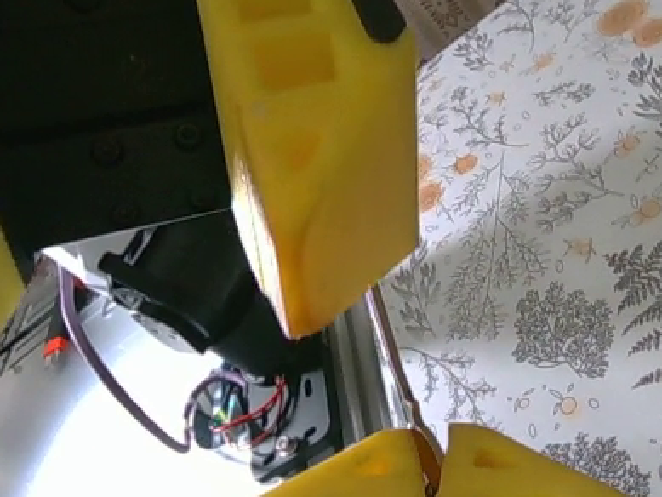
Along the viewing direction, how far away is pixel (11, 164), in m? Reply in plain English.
The camera's distance to pixel (11, 164) comes out to 0.130 meters.
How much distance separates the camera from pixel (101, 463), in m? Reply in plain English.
In this image, the depth of pixel (101, 463) is roughly 0.617 meters.
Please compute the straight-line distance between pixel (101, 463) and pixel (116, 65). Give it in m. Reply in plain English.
The 3D distance between pixel (101, 463) and pixel (116, 65) comes to 0.560 meters.
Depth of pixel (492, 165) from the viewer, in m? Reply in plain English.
Along the camera's viewing axis, pixel (492, 165) is 0.477 meters out.
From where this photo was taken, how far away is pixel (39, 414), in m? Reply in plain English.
Pixel (39, 414) appears at a camera distance of 0.768 meters.
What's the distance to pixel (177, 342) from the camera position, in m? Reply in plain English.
The camera's distance to pixel (177, 342) comes out to 0.432 meters.
